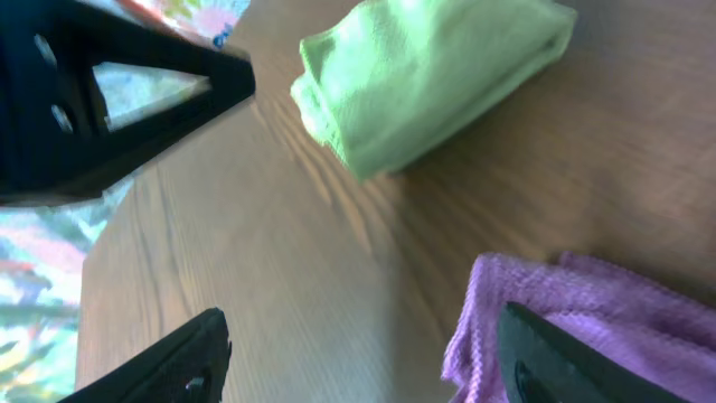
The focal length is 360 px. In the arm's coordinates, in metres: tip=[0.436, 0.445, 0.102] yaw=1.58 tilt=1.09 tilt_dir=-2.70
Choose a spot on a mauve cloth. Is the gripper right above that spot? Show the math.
Mauve cloth: pixel (647, 326)
Spot straight below the gripper: (470, 357)
Offset right in the image: about 0.060 m
Offset up in the image: about 0.008 m
Image right, in the arm's axes = (cos(yaw), sin(yaw)) = (cos(1.58), sin(1.58)) = (-0.009, 1.000)
Image up, in the arm's axes = (-sin(yaw), cos(yaw)) = (-1.000, -0.009)
Move = offset right * image right + offset up * image up = 0.060 * (-0.009, 1.000) + 0.008 * (-1.000, -0.009) = (-0.009, 0.060) m
Goal = tip + move = (0.436, 0.445) + (-0.009, 0.060) = (0.427, 0.505) m
Length of the move = sqrt((-0.009)^2 + 0.060^2) = 0.061 m
Lined up (within 0.02 m)? 0.061 >= 0.02, so no
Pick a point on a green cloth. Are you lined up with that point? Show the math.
Green cloth: pixel (418, 62)
Spot straight below the gripper: (470, 357)
Offset right in the image: about -0.005 m
Offset up in the image: about 0.171 m
Image right, in the arm's axes = (cos(yaw), sin(yaw)) = (cos(1.58), sin(1.58)) = (-0.009, 1.000)
Image up, in the arm's axes = (-sin(yaw), cos(yaw)) = (-1.000, -0.009)
Move = offset right * image right + offset up * image up = -0.005 * (-0.009, 1.000) + 0.171 * (-1.000, -0.009) = (-0.171, -0.007) m
Goal = tip + move = (0.436, 0.445) + (-0.171, -0.007) = (0.265, 0.438) m
Length of the move = sqrt((-0.171)^2 + (-0.007)^2) = 0.171 m
Lined up (within 0.02 m)? 0.171 >= 0.02, so no
